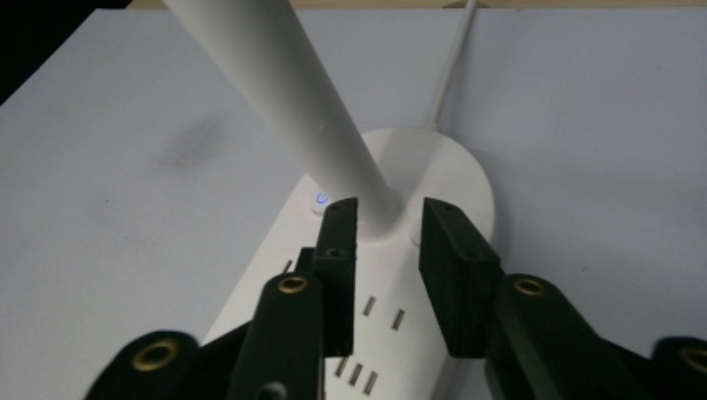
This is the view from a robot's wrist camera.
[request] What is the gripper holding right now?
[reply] Nothing that can be seen.
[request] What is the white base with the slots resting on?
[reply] The white base is on a pale, flat surface.
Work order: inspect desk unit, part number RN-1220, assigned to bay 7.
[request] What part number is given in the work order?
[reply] The part number is RN-1220.
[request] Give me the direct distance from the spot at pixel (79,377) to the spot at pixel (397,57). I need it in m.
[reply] 0.279 m
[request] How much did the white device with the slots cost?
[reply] I can't tell its price from the photo.
